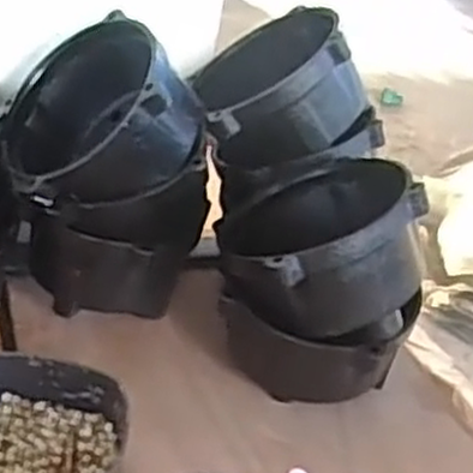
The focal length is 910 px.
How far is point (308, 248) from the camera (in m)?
0.559
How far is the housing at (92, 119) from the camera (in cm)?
60.8
